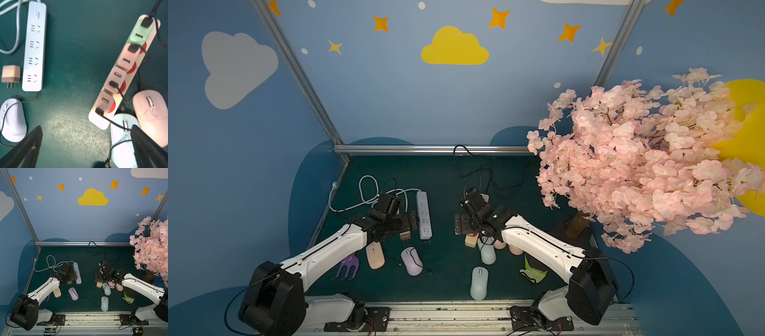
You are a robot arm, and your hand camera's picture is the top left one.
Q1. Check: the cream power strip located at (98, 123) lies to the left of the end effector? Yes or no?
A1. No.

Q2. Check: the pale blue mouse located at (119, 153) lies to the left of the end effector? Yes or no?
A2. No.

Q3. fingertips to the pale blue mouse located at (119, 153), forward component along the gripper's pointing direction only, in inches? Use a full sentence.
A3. In the gripper's forward direction, the gap from the tips to the pale blue mouse located at (119, 153) measures 2 in.

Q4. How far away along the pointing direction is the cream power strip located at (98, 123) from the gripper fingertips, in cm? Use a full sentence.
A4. The forward offset of the cream power strip located at (98, 123) from the gripper's fingertips along the approach axis is 8 cm.

